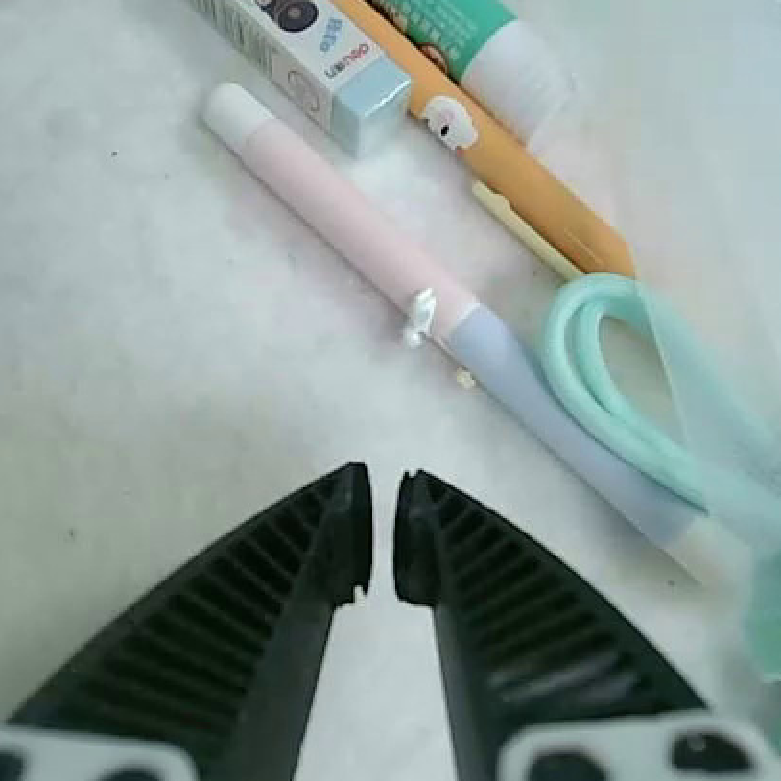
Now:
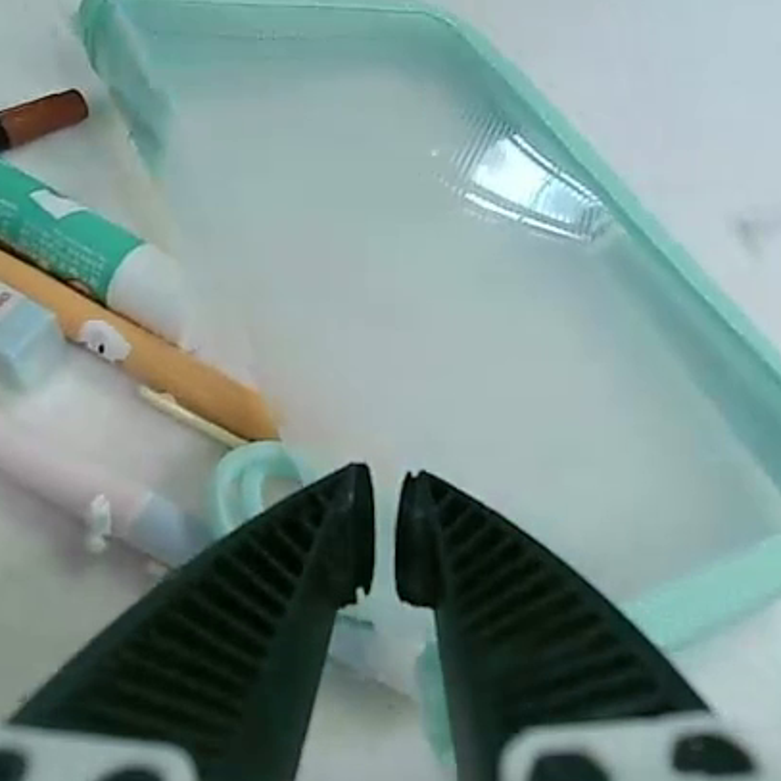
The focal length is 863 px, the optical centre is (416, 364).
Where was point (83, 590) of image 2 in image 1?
[388, 380]
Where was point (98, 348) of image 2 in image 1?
[441, 129]
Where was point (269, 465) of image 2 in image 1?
[611, 302]
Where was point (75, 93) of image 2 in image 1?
out of view
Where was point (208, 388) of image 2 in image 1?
[549, 201]
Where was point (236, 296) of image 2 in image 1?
[588, 104]
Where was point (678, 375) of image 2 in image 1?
out of view
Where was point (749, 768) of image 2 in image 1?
on the gripper
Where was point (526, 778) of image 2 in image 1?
on the gripper
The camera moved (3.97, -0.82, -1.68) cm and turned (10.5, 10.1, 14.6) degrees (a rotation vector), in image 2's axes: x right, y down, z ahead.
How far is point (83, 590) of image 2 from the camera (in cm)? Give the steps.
In image 1: (388, 380)
Lens distortion: small
With the camera's turn undone = (388, 380) rotated by (-10.5, -10.1, -14.6) degrees = (258, 568)
Shift in x = 258 − 83 = 175 px
Pixels from centre = 258 − 416 = -158 px
Depth = (focal length × move right − pixels from centre × move ahead) / shift = (863 × 3.97 − (-158) × (-1.68)) / 175 = (3426.11 − 265.44) / 175 = 3160.67 / 175 = 18.1 cm
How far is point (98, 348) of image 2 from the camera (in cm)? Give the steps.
In image 1: (441, 129)
Lens distortion: small
With the camera's turn undone = (441, 129) rotated by (-10.5, -10.1, -14.6) degrees = (251, 309)
Shift in x = 251 − 98 = 153 px
Pixels from centre = 251 − 416 = -165 px
Depth = (focal length × move right − pixels from centre × move ahead) / shift = (863 × 3.97 − (-165) × (-1.68)) / 153 = (3426.11 − 277.2) / 153 = 3148.91 / 153 = 20.6 cm
